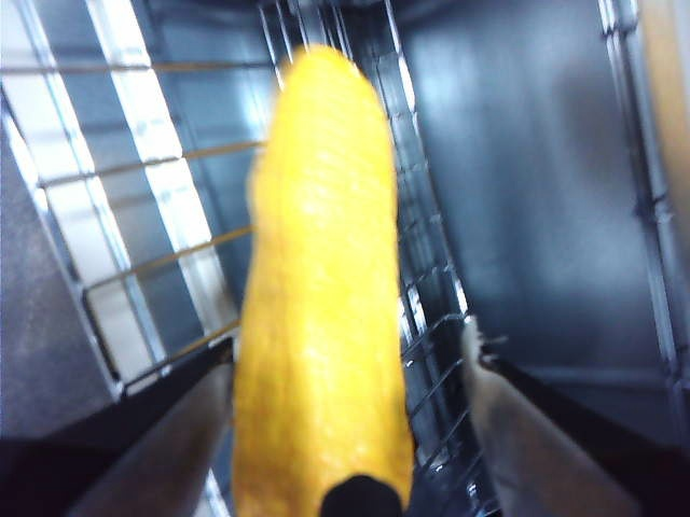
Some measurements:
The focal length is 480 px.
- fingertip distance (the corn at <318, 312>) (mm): 25
